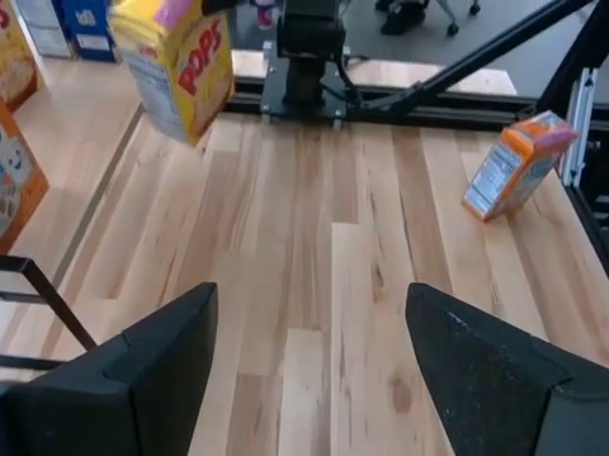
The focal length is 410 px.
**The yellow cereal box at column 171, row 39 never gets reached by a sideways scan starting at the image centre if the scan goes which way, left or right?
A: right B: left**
A

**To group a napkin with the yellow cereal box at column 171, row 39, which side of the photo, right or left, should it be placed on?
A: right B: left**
B

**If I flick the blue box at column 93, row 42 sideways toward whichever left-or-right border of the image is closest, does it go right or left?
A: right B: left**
B

